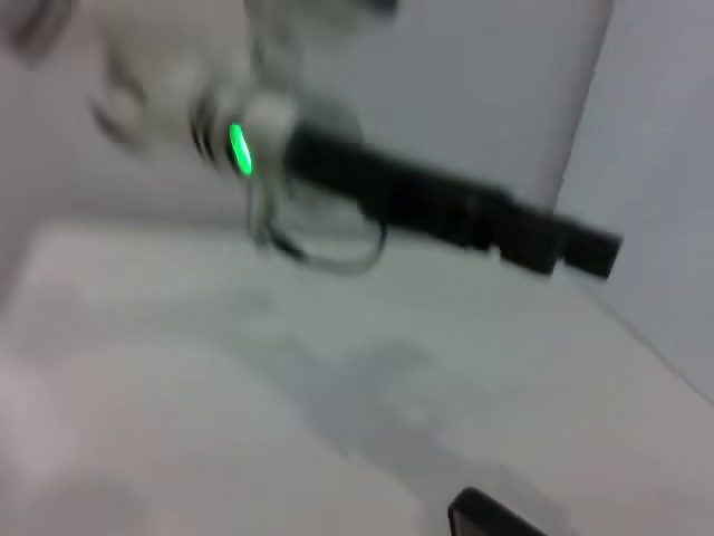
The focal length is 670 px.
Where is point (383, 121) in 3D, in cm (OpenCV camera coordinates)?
(1.9, -15.0, 68.4)

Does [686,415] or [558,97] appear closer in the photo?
[686,415]

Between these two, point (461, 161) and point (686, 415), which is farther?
point (461, 161)

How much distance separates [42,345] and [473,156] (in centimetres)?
46.4

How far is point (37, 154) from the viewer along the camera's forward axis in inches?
25.09

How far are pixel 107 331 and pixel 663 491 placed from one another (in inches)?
15.96

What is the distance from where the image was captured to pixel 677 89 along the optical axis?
0.585m

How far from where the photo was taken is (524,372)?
548mm

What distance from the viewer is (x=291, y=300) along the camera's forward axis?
1.929ft

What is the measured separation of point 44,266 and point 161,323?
134 mm

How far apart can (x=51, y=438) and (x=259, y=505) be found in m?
0.132

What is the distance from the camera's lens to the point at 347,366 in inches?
20.34

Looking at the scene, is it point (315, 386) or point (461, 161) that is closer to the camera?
point (315, 386)

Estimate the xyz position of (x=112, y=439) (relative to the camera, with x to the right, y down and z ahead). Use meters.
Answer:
(-0.154, 0.103, 0.415)

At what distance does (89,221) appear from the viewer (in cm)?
68.0

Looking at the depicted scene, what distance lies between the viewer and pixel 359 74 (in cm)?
65.4

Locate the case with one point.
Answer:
(491, 518)

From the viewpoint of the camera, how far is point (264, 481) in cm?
40.8
